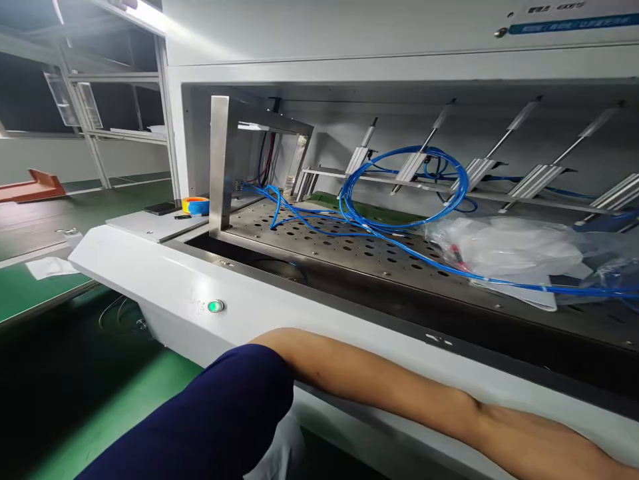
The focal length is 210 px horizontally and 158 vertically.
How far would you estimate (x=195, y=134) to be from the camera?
23.04 inches

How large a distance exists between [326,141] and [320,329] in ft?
3.36

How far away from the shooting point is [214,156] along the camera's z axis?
0.40 metres

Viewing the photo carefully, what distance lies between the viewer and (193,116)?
1.800 feet

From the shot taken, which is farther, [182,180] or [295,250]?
[182,180]

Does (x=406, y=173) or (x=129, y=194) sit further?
(x=129, y=194)

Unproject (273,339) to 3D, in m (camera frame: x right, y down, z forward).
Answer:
(-0.063, 0.186, 0.291)

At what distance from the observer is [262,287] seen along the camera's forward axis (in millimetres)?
402

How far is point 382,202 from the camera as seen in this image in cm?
116.6

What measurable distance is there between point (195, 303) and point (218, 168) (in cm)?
38.1

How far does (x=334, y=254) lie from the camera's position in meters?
0.54

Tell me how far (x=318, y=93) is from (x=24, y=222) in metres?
1.48

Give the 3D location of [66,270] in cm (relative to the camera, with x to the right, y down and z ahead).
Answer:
(-81.7, 13.8, 46.8)

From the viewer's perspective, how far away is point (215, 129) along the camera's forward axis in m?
0.36

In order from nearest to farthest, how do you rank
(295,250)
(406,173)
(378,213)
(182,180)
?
1. (295,250)
2. (182,180)
3. (406,173)
4. (378,213)

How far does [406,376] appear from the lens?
0.30m

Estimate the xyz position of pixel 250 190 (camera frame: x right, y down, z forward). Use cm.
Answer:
(-33.0, -32.3, 97.6)

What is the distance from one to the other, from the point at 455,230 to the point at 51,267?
1.27m

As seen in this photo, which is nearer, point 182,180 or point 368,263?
point 368,263

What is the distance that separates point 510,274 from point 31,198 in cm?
208.9

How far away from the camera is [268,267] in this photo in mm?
918

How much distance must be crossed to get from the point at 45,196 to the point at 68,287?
3.675 feet

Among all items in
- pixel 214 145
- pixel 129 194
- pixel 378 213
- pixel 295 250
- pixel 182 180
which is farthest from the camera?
pixel 129 194
